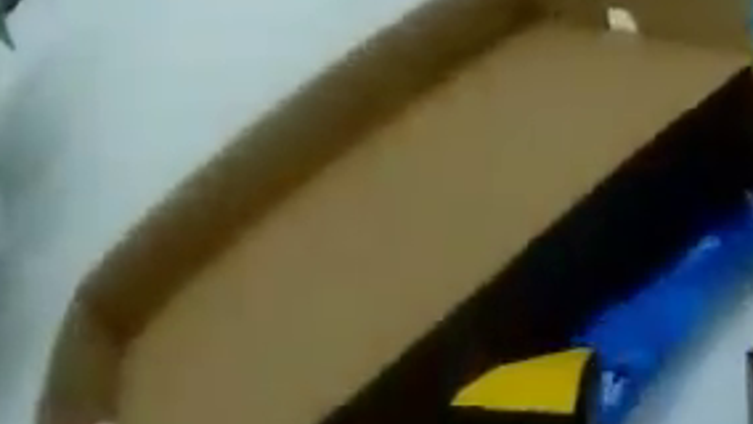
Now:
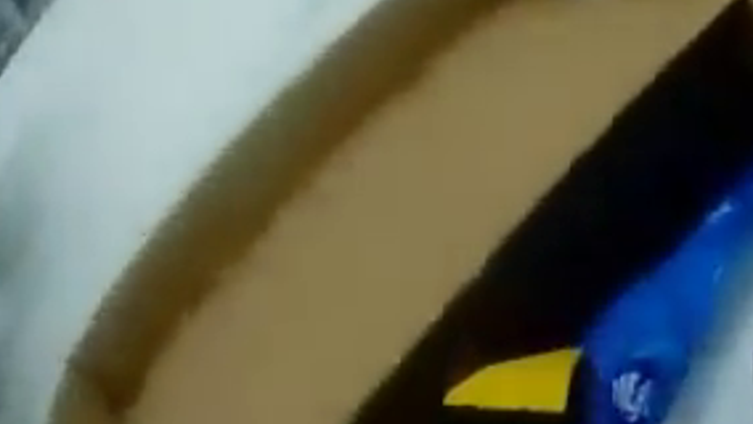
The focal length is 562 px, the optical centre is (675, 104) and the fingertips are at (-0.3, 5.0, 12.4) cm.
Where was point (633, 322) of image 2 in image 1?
[617, 332]
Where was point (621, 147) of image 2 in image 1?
[621, 185]
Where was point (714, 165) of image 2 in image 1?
[701, 208]
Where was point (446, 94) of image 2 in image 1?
[469, 104]
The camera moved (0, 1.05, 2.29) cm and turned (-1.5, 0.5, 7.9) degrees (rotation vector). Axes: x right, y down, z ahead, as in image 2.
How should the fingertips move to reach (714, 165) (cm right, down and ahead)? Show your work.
Match in image 1: (701, 208)
Lens distortion: small
Corrected for the turn = (701, 208) rotated by (1.5, -0.5, -7.9) degrees = (709, 189)
Parallax in y = 189 - 165 = 24 px
Pixels from centre = 189 - 104 = 85 px
Depth = (focal length * move down - pixels from centre * move ahead) / parallax = (562 * 1.05 - 85 * 2.29) / 24 = (590.1 - 194.65) / 24 = 395.45 / 24 = 16.5 cm
Right of the camera = (x - centre x) * depth / focal length = (714 - 675) * 16.5 / 562 = 1.1 cm
Down from the camera = (y - centre y) * depth / focal length = (165 - 104) * 16.5 / 562 = 1.8 cm
Offset = (right, down, depth) - fingertips = (1.1, 1.8, 16.5) - (-0.3, 5.0, 12.4) = (1.4, -3.2, 4.1) cm
Is that point where the fingertips would close? no
